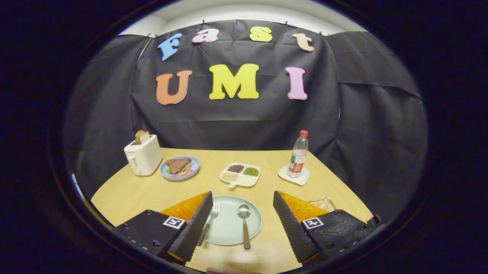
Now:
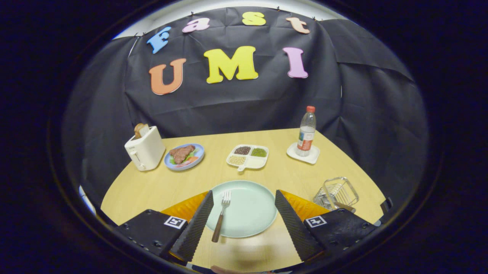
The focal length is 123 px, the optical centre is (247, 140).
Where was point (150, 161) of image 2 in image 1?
[146, 168]
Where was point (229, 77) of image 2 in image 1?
[231, 95]
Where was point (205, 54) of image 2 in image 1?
[210, 68]
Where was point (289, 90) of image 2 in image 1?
[287, 112]
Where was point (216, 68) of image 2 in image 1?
[219, 84]
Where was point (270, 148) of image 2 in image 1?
[263, 169]
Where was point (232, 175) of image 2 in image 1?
[223, 190]
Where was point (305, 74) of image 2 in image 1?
[304, 96]
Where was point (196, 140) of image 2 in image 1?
[193, 154]
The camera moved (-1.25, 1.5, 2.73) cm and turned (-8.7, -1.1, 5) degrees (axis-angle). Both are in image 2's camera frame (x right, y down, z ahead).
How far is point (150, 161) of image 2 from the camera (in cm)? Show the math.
Same point in image 1: (146, 168)
Lens distortion: too large to triangulate
Estimated depth ~ 39.8 cm
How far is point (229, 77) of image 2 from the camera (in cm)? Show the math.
Same point in image 1: (231, 95)
Lens distortion: too large to triangulate
Estimated depth ~ 70.5 cm
